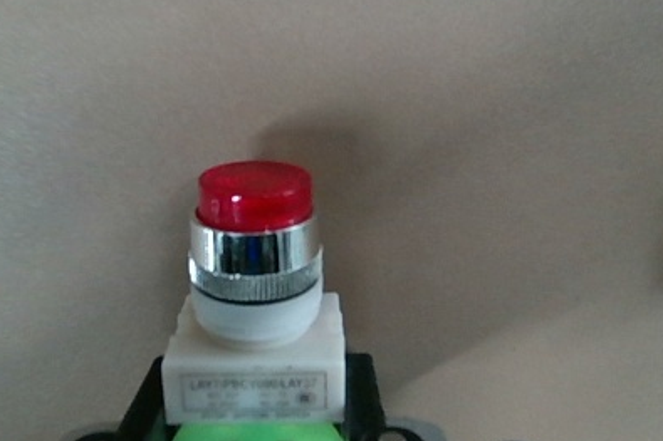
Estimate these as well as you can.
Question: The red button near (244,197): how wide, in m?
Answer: Edge to edge, the red button near (244,197) spans 0.022 m.

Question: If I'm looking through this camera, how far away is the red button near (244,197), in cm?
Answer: Seen from the camera, the red button near (244,197) lies at a depth of 12.5 cm.

